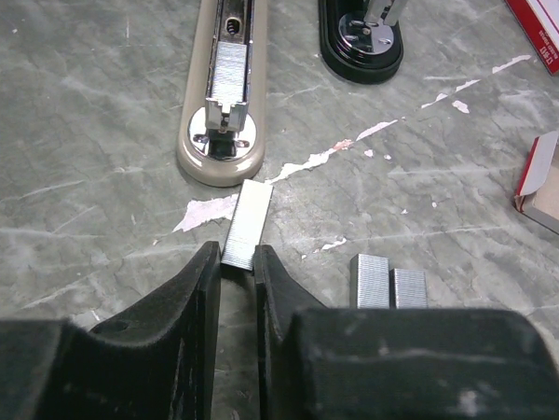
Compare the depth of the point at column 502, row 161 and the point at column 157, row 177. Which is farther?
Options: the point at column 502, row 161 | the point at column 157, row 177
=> the point at column 502, row 161
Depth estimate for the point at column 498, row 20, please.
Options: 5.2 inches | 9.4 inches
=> 9.4 inches
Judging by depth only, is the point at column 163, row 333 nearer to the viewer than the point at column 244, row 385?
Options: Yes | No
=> Yes
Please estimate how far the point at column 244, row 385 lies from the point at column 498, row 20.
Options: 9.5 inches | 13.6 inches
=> 9.5 inches
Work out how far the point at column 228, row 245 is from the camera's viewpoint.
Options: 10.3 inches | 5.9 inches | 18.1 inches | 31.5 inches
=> 5.9 inches
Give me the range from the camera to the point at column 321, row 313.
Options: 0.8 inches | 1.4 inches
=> 1.4 inches
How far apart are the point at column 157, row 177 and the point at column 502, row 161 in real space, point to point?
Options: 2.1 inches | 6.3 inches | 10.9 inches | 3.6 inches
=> 6.3 inches
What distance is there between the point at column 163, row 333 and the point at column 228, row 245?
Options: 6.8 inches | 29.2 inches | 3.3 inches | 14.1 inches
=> 3.3 inches
